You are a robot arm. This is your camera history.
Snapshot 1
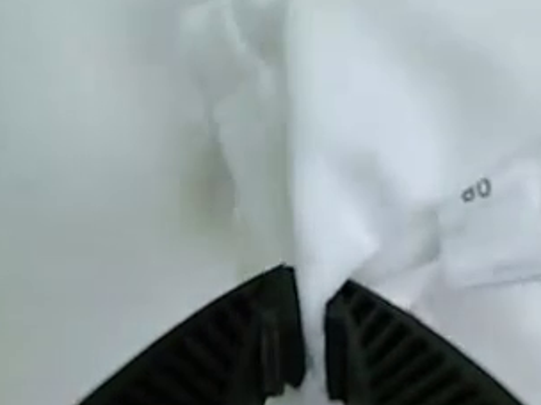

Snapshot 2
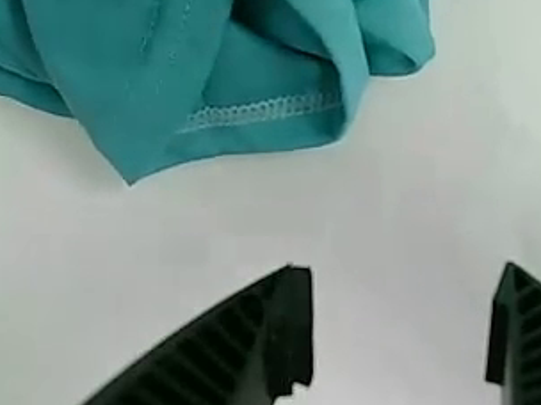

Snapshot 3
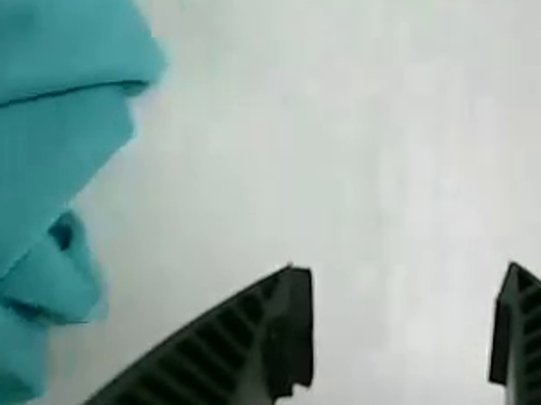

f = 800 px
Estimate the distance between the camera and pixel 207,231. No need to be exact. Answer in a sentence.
It's 0.22 m away.

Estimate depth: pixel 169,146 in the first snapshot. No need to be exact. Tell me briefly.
Depth: 0.21 m.

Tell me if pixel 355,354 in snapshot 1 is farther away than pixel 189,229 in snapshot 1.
No.

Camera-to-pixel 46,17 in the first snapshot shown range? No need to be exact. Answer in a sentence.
It's about 0.22 m away.

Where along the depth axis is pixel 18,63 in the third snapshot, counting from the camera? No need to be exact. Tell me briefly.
0.18 m or so.

